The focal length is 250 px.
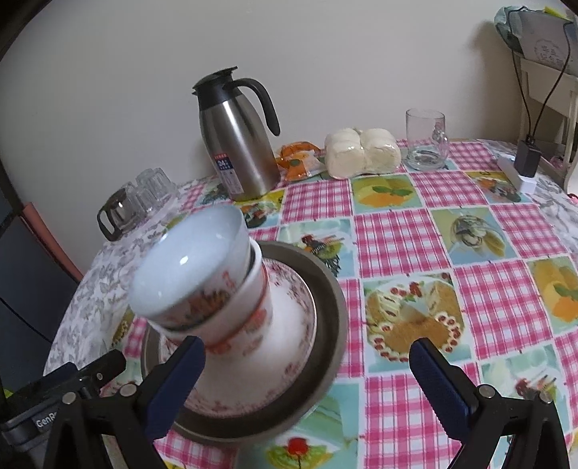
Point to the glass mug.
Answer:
(425,140)

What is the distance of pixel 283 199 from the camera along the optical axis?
473 mm

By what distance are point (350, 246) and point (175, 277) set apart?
0.231 metres

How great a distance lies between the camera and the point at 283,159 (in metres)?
0.532

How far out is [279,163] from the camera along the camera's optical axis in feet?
1.800

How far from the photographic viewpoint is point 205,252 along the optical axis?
0.215 m

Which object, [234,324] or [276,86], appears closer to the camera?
[234,324]

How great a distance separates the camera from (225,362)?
8.48 inches

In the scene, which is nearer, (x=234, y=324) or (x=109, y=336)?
(x=234, y=324)

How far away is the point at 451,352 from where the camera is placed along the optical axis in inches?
7.36

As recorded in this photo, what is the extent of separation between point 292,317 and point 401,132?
56.5 cm

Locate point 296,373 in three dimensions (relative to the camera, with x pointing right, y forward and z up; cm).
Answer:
(0.5, 17.0, -10.8)

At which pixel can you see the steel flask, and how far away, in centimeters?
(237, 140), 43.6 centimeters

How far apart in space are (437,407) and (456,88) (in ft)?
2.321

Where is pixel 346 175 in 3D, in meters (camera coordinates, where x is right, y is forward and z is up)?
(0.109, 0.459, 0.116)

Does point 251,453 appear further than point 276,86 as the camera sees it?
No

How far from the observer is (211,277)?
0.136 metres

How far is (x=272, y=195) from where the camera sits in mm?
498

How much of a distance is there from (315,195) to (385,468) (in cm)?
42.0
